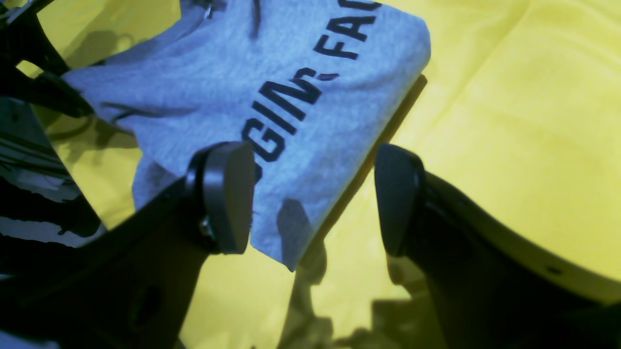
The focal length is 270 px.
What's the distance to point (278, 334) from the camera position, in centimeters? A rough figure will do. The depth of point (278, 334) is 20 cm.
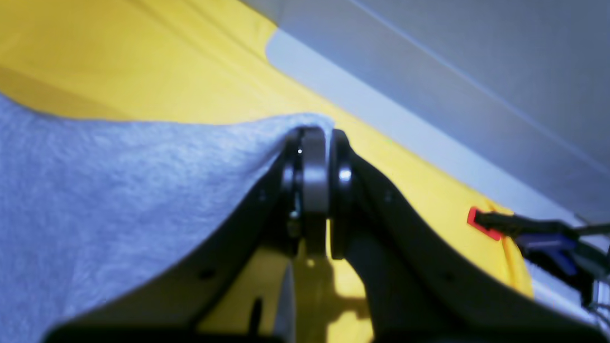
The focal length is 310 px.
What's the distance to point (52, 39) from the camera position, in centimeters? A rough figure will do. The depth of point (52, 39) is 34 cm.
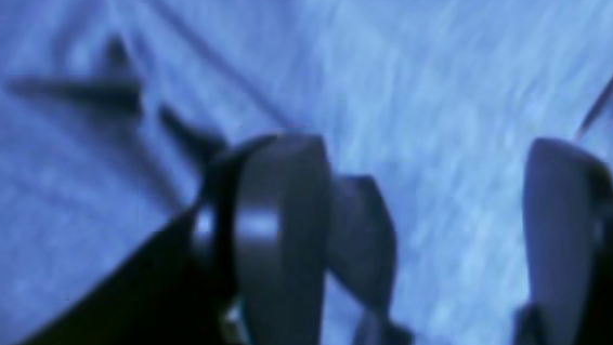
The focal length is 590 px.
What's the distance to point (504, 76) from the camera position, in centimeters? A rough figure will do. The depth of point (504, 76) is 16 cm.
